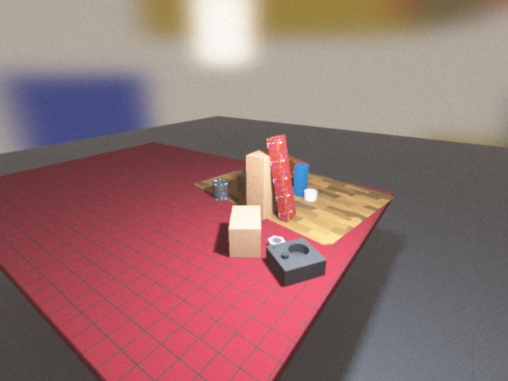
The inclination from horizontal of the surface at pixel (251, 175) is 90°.
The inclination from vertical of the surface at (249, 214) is 90°.
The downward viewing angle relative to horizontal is 23°.
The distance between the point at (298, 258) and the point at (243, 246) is 5.2 inches.
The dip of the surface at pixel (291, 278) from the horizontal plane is 90°.
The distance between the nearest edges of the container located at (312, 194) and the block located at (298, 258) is 11.6 inches.
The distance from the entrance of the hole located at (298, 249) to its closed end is 0.9 inches.
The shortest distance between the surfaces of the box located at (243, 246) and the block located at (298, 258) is 0.6 inches.
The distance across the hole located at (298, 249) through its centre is 1.8 inches.
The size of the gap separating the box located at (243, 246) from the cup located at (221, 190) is 8.1 inches.
